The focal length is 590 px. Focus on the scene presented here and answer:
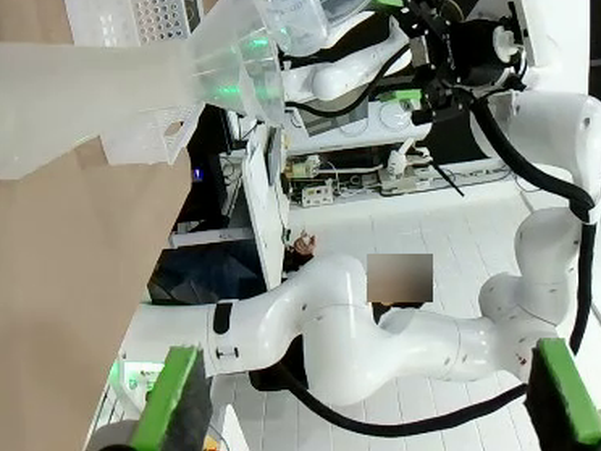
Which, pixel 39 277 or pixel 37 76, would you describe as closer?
pixel 37 76

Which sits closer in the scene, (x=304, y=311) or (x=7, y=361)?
(x=7, y=361)

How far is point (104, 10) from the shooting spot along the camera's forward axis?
20.95 inches

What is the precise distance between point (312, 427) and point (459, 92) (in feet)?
8.706

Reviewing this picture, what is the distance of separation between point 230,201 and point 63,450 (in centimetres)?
197.0

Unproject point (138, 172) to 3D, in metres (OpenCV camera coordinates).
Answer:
(-0.204, -0.065, 0.714)

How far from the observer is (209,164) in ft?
8.632

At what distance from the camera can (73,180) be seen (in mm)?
536

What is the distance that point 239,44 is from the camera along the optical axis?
35.5 cm

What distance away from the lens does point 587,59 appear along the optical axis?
13.014ft

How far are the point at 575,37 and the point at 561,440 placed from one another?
4496 mm

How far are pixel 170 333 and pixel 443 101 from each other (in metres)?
0.529

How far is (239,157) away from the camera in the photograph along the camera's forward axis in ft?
6.358

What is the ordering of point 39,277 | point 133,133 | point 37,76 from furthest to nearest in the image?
point 133,133, point 39,277, point 37,76

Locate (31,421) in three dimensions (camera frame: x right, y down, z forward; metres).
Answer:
(-0.208, 0.149, 0.400)

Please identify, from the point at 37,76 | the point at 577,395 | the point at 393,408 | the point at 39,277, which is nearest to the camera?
the point at 577,395

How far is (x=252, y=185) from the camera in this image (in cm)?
201.4

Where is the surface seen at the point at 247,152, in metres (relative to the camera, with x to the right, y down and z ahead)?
(-0.180, -0.244, 1.969)

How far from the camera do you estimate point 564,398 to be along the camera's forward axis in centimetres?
11.0

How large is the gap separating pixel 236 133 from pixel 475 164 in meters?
3.179

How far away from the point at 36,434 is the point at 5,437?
42 millimetres

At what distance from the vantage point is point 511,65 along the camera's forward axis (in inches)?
22.61

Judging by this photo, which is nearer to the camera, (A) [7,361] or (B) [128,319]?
(A) [7,361]
